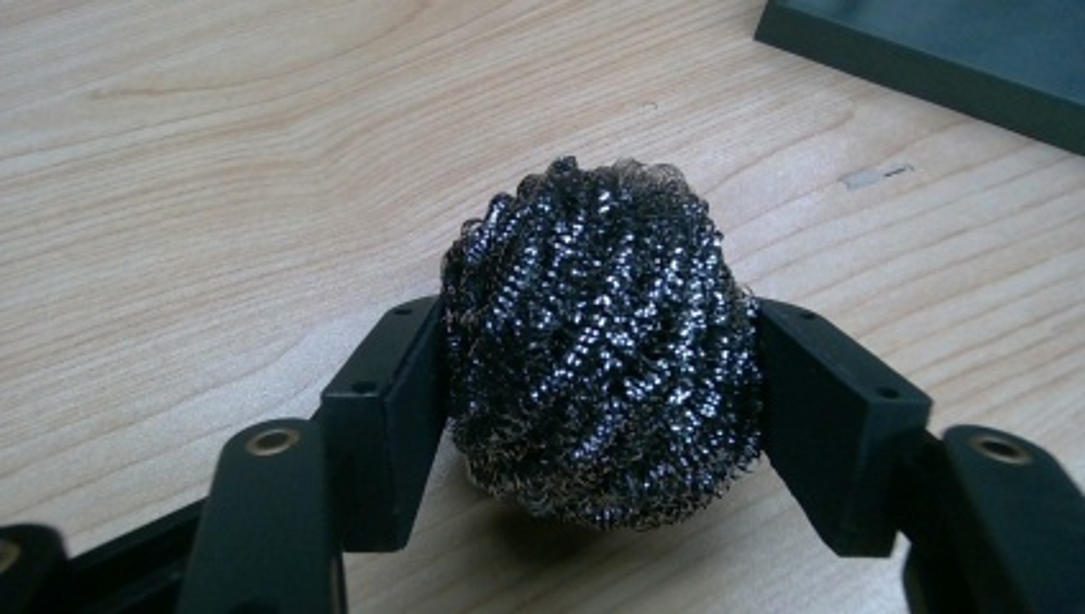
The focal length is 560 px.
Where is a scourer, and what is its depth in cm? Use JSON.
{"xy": [600, 313], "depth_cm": 7.4}
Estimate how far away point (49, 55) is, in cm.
16.1
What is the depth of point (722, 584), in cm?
11.0
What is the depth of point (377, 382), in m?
0.07
